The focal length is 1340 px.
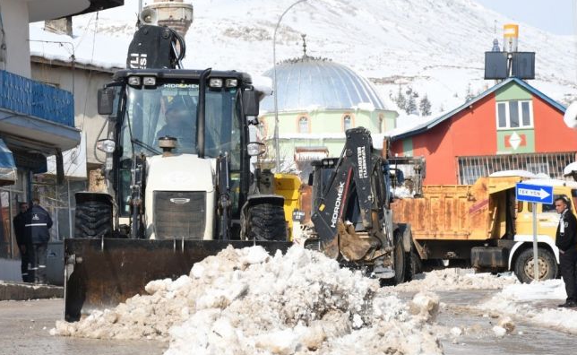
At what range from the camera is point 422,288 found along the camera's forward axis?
89.6 ft

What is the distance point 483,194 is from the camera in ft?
107

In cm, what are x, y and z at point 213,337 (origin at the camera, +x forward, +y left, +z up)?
(1181, 66, -141)

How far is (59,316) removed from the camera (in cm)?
1805

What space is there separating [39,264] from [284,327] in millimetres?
15528

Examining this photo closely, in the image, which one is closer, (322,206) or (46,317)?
(46,317)

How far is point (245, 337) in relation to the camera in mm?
11953

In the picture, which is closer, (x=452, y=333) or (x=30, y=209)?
(x=452, y=333)

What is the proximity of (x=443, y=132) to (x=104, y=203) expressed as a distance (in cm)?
4697

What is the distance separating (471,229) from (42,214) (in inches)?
435

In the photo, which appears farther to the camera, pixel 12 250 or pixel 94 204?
pixel 12 250

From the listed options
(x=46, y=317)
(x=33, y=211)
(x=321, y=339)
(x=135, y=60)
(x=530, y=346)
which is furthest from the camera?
(x=33, y=211)

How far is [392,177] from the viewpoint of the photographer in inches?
1173

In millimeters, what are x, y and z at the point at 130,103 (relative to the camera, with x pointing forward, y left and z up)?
(17187, 2030, 949)

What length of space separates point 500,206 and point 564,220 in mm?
13033

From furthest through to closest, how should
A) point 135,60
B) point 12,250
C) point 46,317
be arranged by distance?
point 12,250
point 135,60
point 46,317

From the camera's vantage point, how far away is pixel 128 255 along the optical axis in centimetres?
1490

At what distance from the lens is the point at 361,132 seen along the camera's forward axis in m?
27.3

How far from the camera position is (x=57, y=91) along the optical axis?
1299 inches

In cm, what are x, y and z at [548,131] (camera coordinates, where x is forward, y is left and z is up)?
(6188, -1203, 213)

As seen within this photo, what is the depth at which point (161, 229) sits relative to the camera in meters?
15.9

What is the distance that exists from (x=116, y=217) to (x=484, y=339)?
15.8 feet

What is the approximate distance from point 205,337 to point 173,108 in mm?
5838
